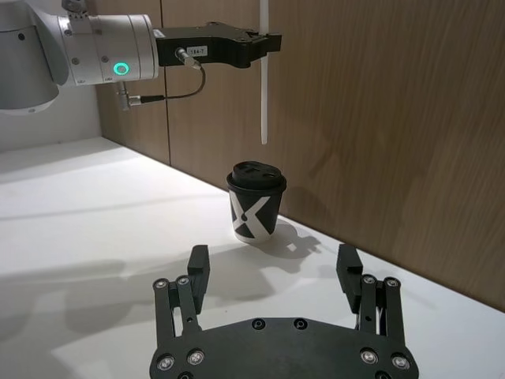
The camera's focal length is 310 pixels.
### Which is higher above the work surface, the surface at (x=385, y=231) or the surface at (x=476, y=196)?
It's the surface at (x=476, y=196).

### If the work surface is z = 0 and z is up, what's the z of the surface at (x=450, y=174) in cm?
Its height is 15.0 cm.

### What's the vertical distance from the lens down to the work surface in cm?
It's 26.8 cm up.

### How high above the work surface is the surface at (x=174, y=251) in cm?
It's 0.0 cm up.

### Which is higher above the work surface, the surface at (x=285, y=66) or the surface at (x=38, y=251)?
The surface at (x=285, y=66) is higher.

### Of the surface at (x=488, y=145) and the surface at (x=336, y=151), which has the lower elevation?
The surface at (x=336, y=151) is lower.

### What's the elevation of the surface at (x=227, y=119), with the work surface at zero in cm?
It's 14.9 cm up.

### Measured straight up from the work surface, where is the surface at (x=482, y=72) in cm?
It's 26.4 cm up.

